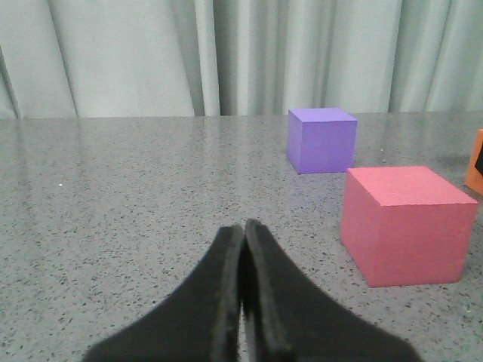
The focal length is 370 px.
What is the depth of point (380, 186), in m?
0.24
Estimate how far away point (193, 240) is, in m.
0.29
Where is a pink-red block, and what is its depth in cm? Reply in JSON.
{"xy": [404, 227], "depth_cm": 22.3}
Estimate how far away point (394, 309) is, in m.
0.22
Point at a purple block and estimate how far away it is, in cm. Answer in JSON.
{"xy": [321, 139], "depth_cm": 39.6}
